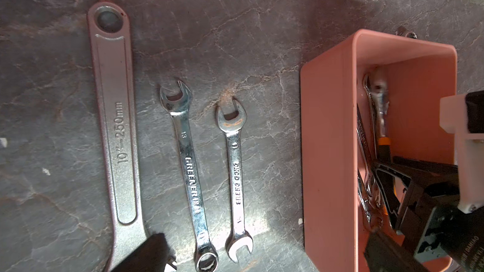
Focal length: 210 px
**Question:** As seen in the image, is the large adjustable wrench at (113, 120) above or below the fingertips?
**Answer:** above

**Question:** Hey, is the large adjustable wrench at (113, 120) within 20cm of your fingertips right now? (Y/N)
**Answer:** Y

